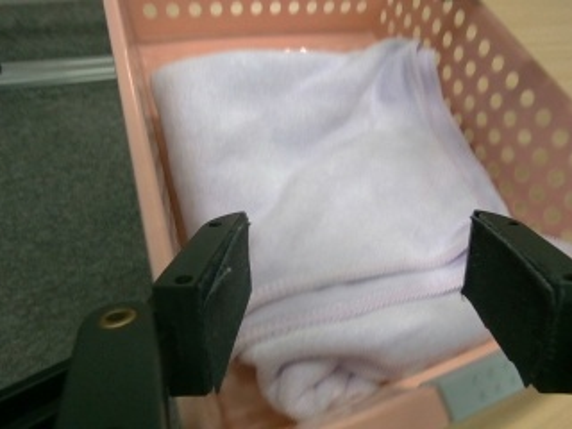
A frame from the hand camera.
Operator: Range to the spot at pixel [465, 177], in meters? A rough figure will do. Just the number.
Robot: 0.23
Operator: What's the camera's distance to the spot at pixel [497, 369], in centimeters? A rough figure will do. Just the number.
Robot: 12
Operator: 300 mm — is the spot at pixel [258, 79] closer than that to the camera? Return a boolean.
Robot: True
